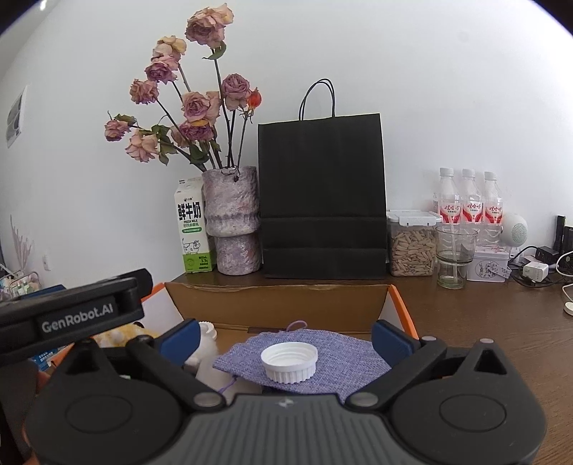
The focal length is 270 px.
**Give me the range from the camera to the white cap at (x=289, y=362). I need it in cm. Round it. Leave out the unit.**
18

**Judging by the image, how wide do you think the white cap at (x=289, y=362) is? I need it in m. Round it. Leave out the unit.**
0.04

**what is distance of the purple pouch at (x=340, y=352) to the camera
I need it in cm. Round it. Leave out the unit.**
21

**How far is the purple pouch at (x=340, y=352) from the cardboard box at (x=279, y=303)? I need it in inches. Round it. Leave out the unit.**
6

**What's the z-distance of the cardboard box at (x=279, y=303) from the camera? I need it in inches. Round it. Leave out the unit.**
14

